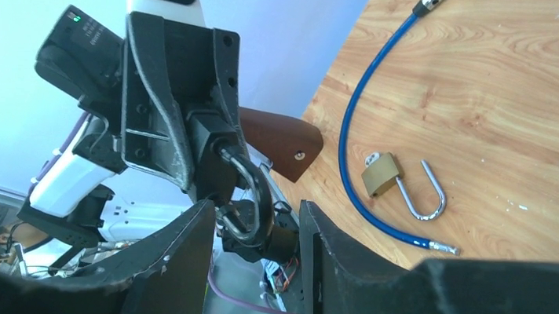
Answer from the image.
Q1. With y measured upward from the image's bottom edge, is the y of the black curved shackle less than the y of the padlock?
A1. yes

Q2. From the camera's perspective, should a hand pushing the padlock sideways toward the gripper start on its right or left side?
A2. right

Q3. If the photo were rotated 90 degrees clockwise, would the black curved shackle appear above or below the padlock?
A3. above

Q4. Suppose a sound pulse were emitted from the camera. Which would it hit sooner, the padlock or the black curved shackle?
A4. the black curved shackle

Q5. If a depth map placed the padlock at the distance where the black curved shackle really is, would the mapped distance for the padlock be too high or too low?
A5. too low

